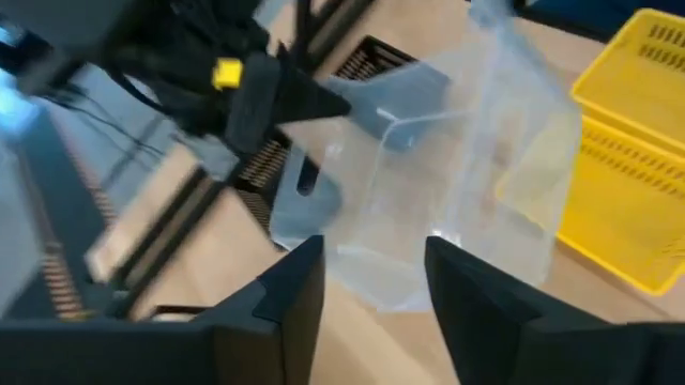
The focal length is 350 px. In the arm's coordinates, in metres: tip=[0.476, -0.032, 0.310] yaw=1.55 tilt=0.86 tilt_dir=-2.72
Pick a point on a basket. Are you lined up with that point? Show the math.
Basket: at (624, 215)
Spot straight below the gripper: (487, 318)
Gap right in the picture ≈ 0.141 m
Gap up in the picture ≈ 0.089 m
Picture right, in the arm's axes = (cos(yaw), sin(yaw)) = (cos(1.55), sin(1.55)) = (0.021, 1.000)
Picture up, in the arm's axes = (-sin(yaw), cos(yaw)) = (-1.000, 0.021)
Move = gap right * picture right + gap up * picture up = 0.141 * (0.021, 1.000) + 0.089 * (-1.000, 0.021) = (-0.086, 0.143) m
Target = tip + move = (0.476, -0.032) + (-0.086, 0.143) = (0.390, 0.111) m
Distance to move = sqrt((-0.086)^2 + 0.143^2) = 0.167 m
Lined up (within 0.02 m)? 0.167 >= 0.02, so no
